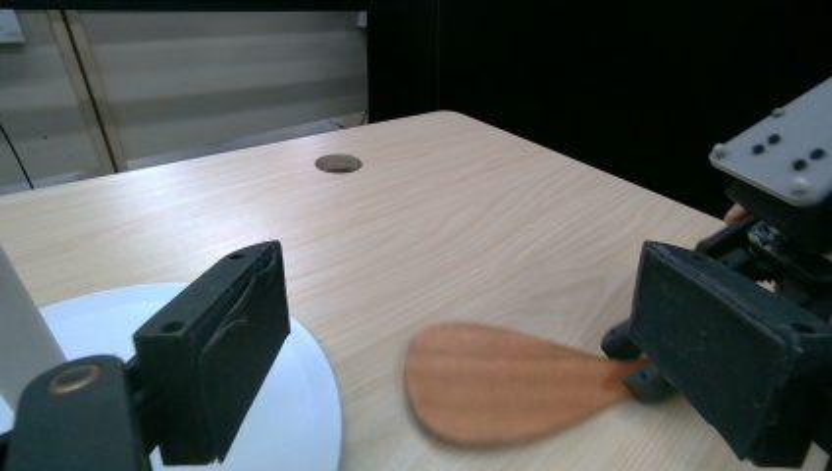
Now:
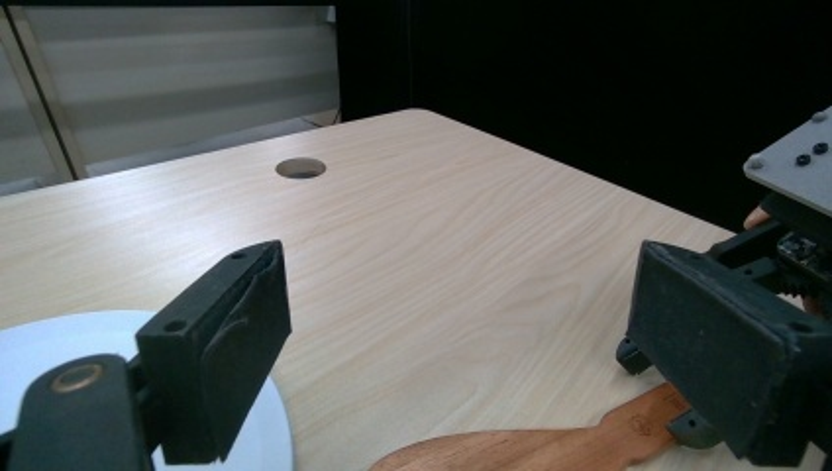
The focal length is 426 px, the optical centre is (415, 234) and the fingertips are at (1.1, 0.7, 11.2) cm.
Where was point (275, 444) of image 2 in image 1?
[326, 402]
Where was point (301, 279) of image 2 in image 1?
[340, 264]
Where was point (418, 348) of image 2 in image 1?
[452, 328]
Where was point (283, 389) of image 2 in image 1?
[330, 357]
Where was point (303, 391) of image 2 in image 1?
[347, 361]
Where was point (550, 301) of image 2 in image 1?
[576, 292]
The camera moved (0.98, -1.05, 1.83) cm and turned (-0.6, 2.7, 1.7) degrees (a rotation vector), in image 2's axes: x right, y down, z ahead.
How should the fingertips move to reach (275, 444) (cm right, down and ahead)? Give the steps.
In image 1: (326, 402)
Lens distortion: small
Corrected for the turn = (326, 402) rotated by (0.6, -2.7, -1.7) degrees = (310, 402)
Disparity in y = 402 - 444 = -42 px
Pixels from centre = 402 - 234 = 168 px
Depth = (focal length * move down - pixels from centre * move ahead) / disparity = (426 * (-1.05) - 168 * 1.83) / (-42) = (-447.3 - 307.44) / (-42) = -754.74 / (-42) = 18.0 cm
Right of the camera = (x - centre x) * depth / focal length = (275 - 415) * 18.0 / 426 = -5.9 cm
Down from the camera = (y - centre y) * depth / focal length = (444 - 234) * 18.0 / 426 = 8.9 cm
Offset = (right, down, depth) - fingertips = (-5.9, 8.9, 18.0) - (1.1, 0.7, 11.2) = (-7.0, 8.2, 6.8) cm
Between the fingers? no
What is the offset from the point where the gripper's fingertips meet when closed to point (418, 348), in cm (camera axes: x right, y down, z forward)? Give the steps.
In image 1: (452, 328)
Lens distortion: small
Corrected for the turn = (452, 328) rotated by (0.6, -2.7, -1.7) degrees = (434, 322)
Disparity in y = 322 - 348 = -26 px
Pixels from centre = 322 - 234 = 88 px
Depth = (focal length * move down - pixels from centre * move ahead) / disparity = (426 * (-1.05) - 88 * 1.83) / (-26) = (-447.3 - 161.04) / (-26) = -608.34 / (-26) = 23.4 cm
Right of the camera = (x - centre x) * depth / focal length = (418 - 415) * 23.4 / 426 = 0.2 cm
Down from the camera = (y - centre y) * depth / focal length = (348 - 234) * 23.4 / 426 = 6.3 cm
Offset = (right, down, depth) - fingertips = (0.2, 6.3, 23.4) - (1.1, 0.7, 11.2) = (-0.9, 5.6, 12.2) cm
Between the fingers? no
